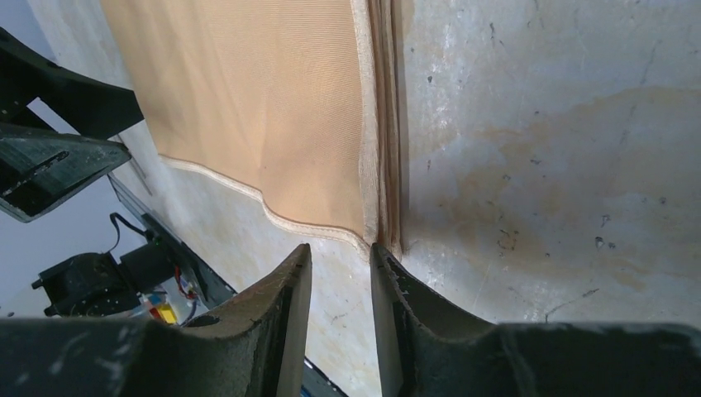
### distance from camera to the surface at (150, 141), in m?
0.377 meters

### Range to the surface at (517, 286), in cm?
11.9 centimeters

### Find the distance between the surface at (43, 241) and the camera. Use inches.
26.6 inches

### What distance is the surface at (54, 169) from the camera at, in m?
0.235 meters

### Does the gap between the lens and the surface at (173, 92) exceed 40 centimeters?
no

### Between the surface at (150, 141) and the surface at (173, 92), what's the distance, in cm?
15.7 centimeters

